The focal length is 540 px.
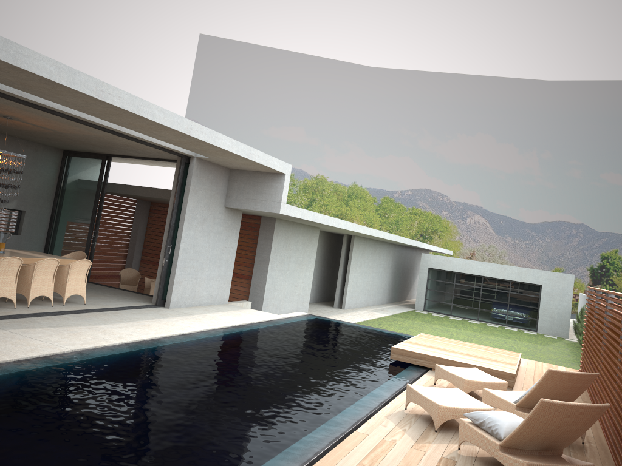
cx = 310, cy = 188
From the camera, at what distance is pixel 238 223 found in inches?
530

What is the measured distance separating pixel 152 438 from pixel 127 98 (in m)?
4.75

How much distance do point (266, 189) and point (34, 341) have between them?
6.31m

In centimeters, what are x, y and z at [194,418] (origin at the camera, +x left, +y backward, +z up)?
(111, -511, -220)

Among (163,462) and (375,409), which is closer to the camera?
(163,462)

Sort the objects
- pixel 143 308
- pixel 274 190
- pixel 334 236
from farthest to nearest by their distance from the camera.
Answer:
1. pixel 334 236
2. pixel 274 190
3. pixel 143 308

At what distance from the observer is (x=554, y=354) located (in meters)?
17.7

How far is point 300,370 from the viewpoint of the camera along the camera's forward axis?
25.0 feet

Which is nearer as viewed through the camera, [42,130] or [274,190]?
[42,130]

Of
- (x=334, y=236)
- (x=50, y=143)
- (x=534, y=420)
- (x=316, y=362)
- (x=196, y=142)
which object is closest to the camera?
(x=534, y=420)

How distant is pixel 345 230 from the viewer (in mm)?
17672

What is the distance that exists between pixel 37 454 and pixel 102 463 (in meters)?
0.47

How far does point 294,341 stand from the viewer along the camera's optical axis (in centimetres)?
975

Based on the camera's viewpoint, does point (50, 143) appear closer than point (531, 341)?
Yes

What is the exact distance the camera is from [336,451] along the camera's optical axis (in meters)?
4.78

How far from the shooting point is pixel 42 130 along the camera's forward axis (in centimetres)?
1098

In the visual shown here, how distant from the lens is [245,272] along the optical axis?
51.5 ft

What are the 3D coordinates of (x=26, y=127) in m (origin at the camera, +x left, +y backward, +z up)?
(5.82, -10.97, 1.23)

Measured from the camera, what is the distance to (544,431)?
15.1ft

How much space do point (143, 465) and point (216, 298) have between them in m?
8.97

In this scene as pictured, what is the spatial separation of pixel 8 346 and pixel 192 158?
227 inches

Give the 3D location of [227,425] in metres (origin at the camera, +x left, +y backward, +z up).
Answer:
(0.79, -5.06, -2.24)

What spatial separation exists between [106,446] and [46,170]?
11230mm
